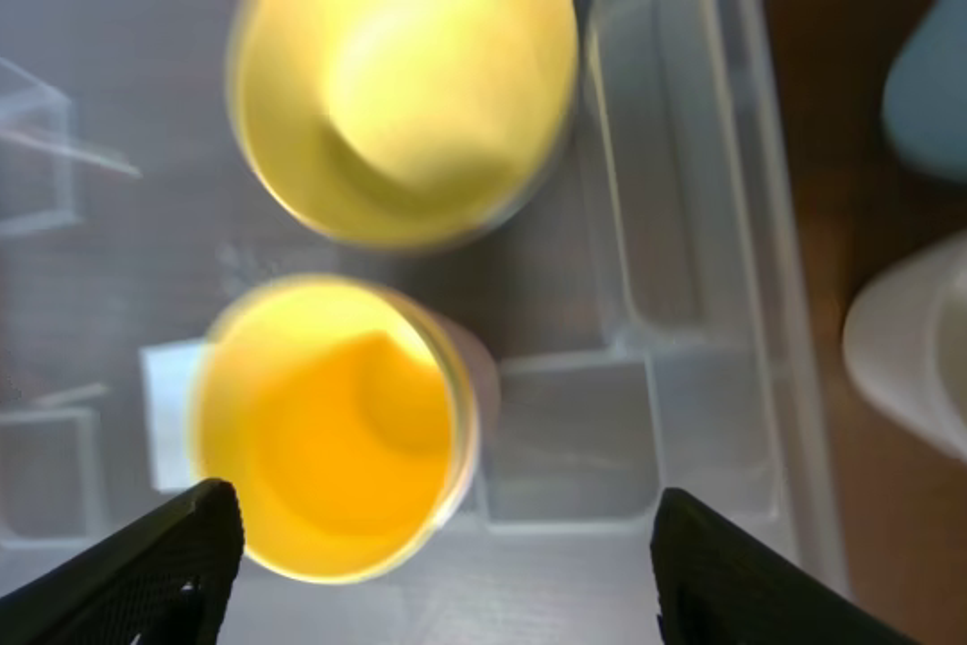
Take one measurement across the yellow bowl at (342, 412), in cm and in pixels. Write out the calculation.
True size: about 7.8 cm
Edge pixels: (197, 390), (471, 474)
Size in the image = sqrt((471 - 197)^2 + (474 - 390)^2) = 287 px
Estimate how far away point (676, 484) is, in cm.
22.8
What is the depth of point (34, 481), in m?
0.31
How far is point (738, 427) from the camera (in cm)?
22.3
